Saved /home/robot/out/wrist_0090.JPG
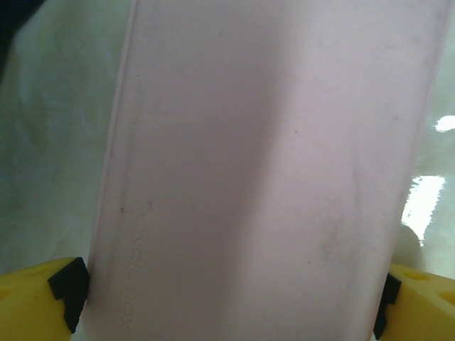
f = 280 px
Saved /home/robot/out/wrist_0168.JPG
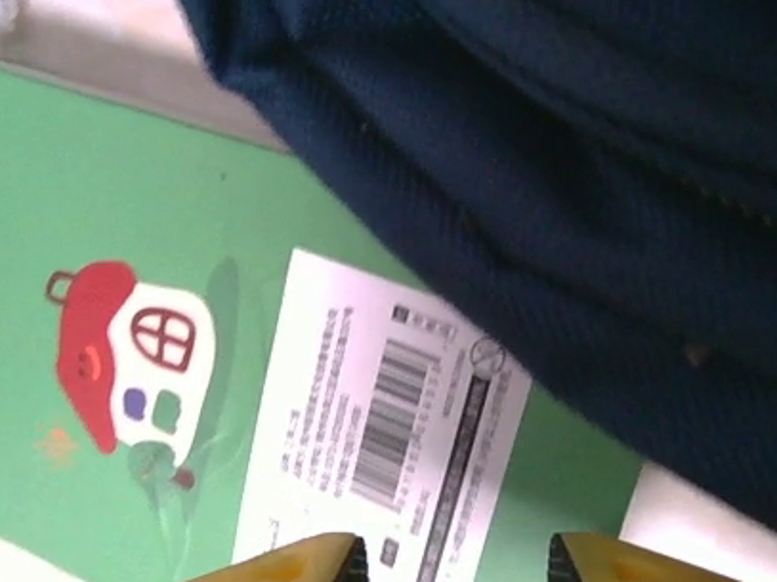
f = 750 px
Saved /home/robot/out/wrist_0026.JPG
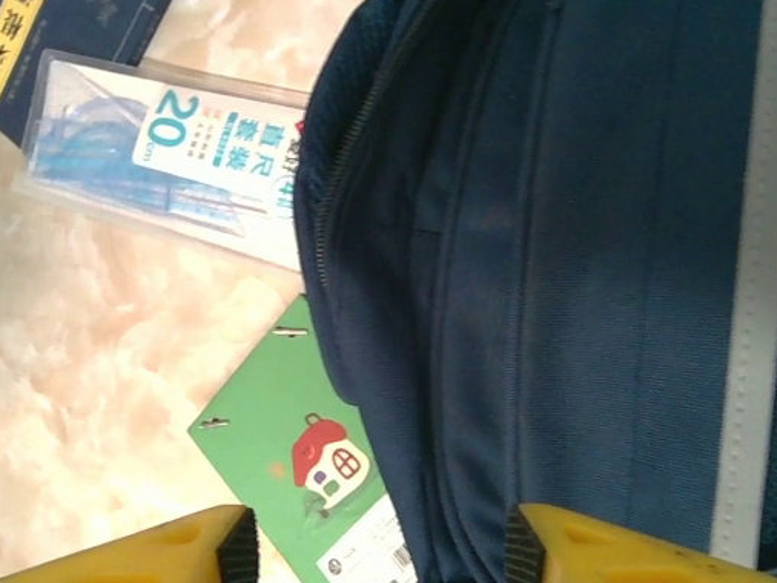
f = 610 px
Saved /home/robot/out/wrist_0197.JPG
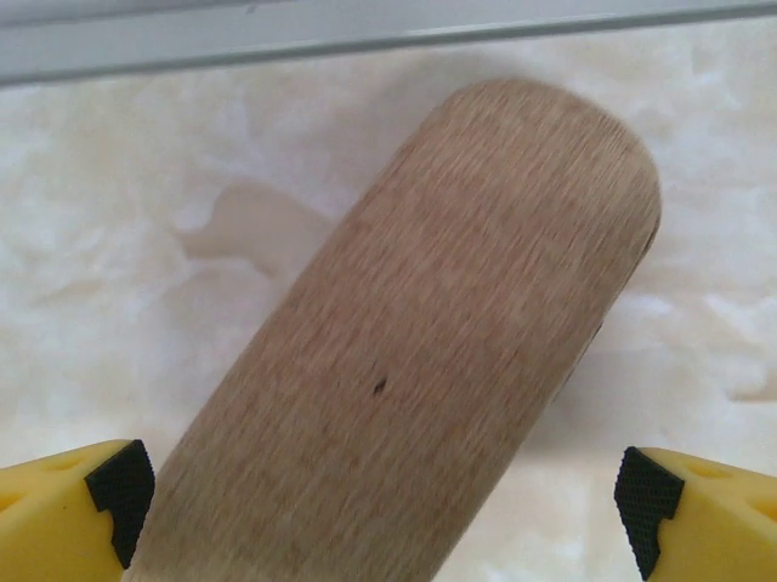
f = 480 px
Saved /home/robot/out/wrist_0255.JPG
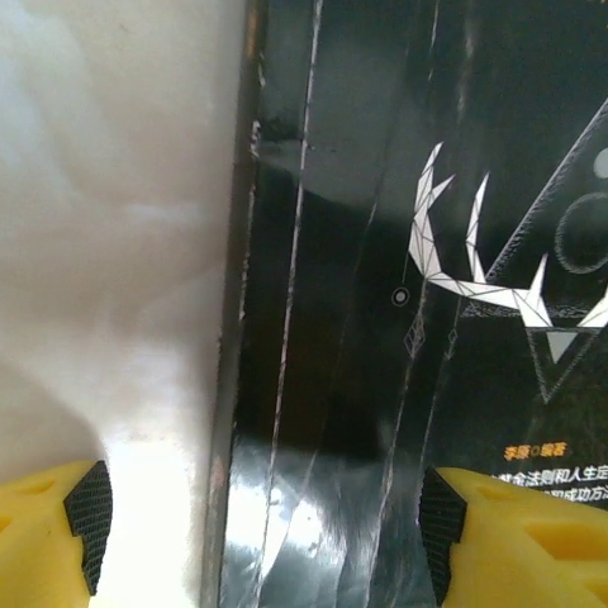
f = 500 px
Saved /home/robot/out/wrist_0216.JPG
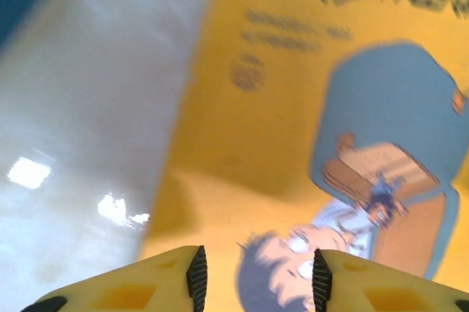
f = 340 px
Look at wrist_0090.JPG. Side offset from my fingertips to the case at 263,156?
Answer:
1.0 cm to the right
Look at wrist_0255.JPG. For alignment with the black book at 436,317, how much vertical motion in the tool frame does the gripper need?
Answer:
2.7 cm up
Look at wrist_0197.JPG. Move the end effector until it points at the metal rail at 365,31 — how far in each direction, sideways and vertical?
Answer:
0.7 cm to the left / 8.1 cm up
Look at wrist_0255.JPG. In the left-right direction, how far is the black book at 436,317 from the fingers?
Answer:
3.3 cm to the right
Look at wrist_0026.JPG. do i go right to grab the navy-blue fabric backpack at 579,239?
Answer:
yes
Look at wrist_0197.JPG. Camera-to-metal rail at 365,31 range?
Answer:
about 15.2 cm
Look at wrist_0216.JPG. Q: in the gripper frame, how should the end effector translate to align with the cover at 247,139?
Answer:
0.4 cm to the left / 2.3 cm up
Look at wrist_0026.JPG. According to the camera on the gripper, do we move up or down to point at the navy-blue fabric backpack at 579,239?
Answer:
up
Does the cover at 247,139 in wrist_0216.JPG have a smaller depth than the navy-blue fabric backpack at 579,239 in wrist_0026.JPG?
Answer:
yes
